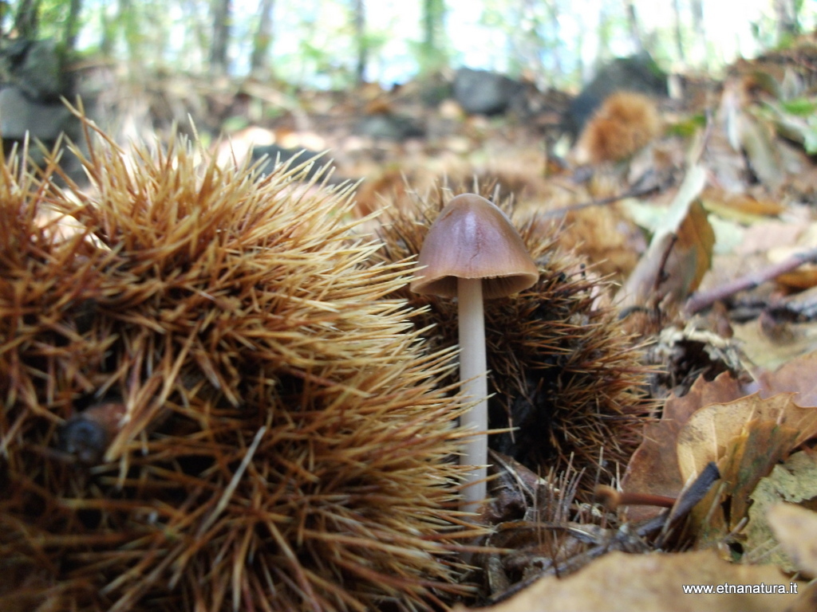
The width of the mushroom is 2 cm.
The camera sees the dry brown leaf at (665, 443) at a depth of 13 cm.
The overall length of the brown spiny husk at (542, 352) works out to 7 cm.
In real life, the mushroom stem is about 4 cm long.
